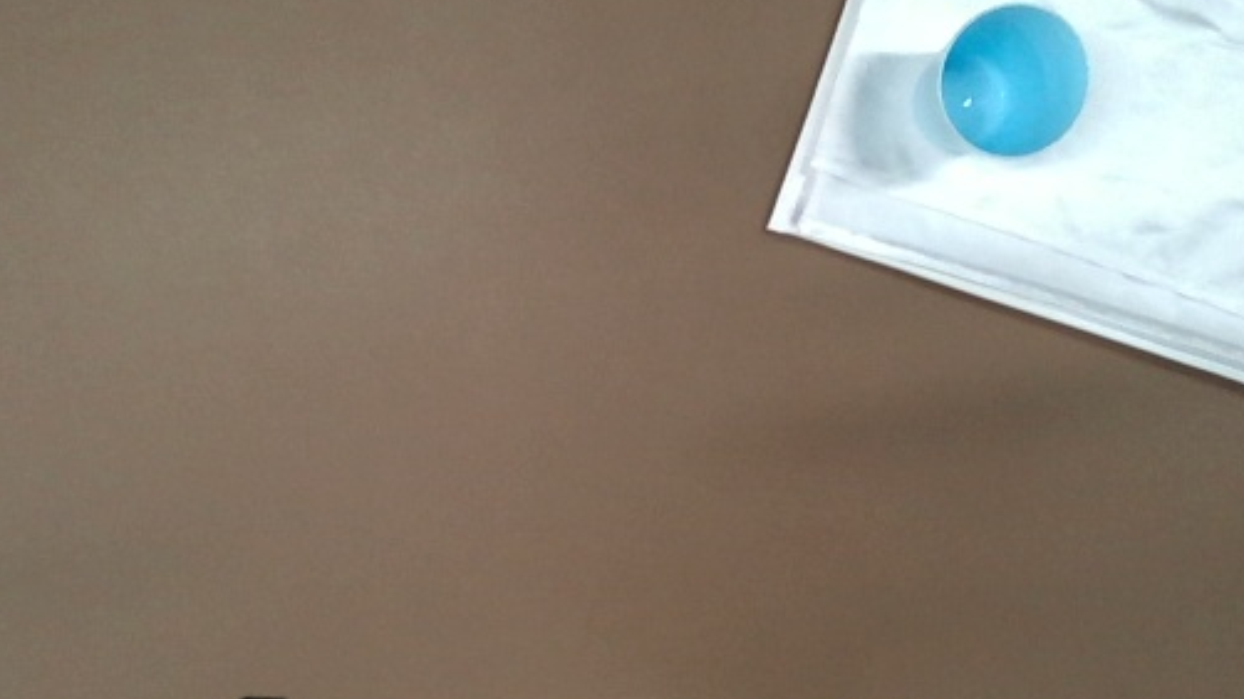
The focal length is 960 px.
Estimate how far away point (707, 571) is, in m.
0.610
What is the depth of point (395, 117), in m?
0.565
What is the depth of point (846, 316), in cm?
58.2
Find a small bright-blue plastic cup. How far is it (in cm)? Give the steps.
Position in the image: (1014, 70)
Opposite edges: (1013, 6), (1013, 154)
Span in pixels = 154 - 6 = 148 px
Real span ≈ 7.5 cm
Distance from the camera = focal length × real span / span in pixels = 960 × 7.5 / 148 = 48.6 cm
